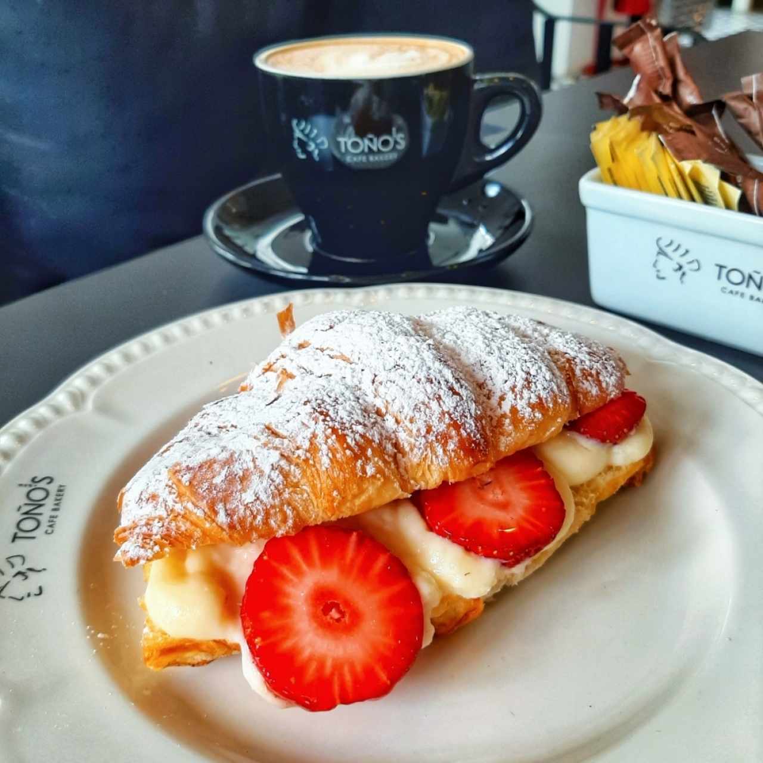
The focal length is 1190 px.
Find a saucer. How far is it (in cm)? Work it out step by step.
Pixel: (293, 255)
Opposite edges: (206, 236), (529, 232)
Span in the image = sqrt((529 - 206)^2 + (236 - 232)^2) = 323 px
Physical span: about 13.5 cm
Distance = focal length * physical span / span in the image = 1190 * 13.5 / 323 = 49.7 cm
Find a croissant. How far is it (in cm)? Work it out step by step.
Pixel: (366, 436)
Opposite edges: (114, 536), (614, 353)
Span in the image = sqrt((614 - 114)^2 + (536 - 353)^2) = 532 px
Physical span: about 15.7 cm
Distance = focal length * physical span / span in the image = 1190 * 15.7 / 532 = 35.1 cm
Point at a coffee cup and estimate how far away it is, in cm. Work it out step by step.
Pixel: (382, 135)
Opposite edges: (267, 149), (540, 108)
Span in the image = sqrt((540 - 267)^2 + (149 - 108)^2) = 276 px
Physical span: about 10.7 cm
Distance = focal length * physical span / span in the image = 1190 * 10.7 / 276 = 46.1 cm
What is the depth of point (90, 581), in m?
0.352
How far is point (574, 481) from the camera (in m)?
0.380
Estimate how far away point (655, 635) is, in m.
0.343
